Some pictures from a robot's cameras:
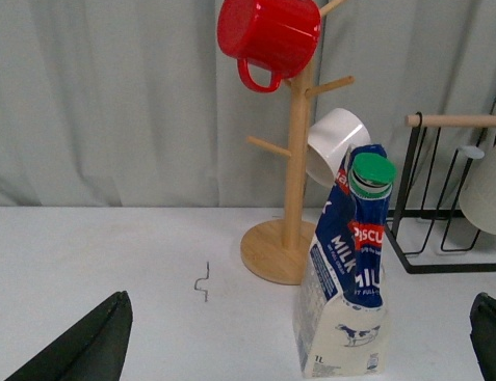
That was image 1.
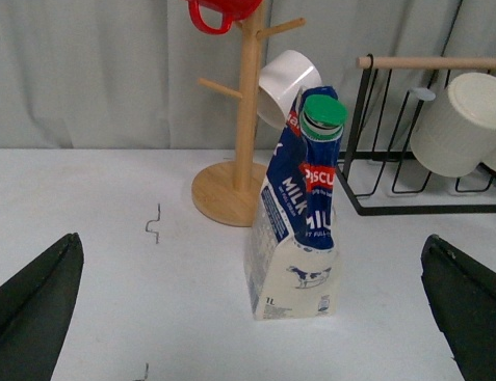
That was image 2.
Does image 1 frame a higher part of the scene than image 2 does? Yes.
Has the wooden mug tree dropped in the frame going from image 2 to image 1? Yes.
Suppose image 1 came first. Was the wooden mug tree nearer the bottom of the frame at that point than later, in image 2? Yes.
